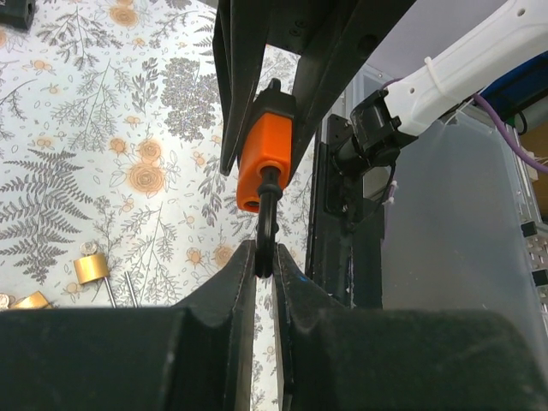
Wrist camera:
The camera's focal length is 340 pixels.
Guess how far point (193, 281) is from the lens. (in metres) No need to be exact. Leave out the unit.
0.40
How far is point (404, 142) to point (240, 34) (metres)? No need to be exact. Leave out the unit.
0.38
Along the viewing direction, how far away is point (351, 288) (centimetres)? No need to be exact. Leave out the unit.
48
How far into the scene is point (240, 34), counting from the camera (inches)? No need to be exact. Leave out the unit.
5
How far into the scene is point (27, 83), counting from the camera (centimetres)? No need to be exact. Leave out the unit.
41
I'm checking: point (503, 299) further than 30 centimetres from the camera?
yes
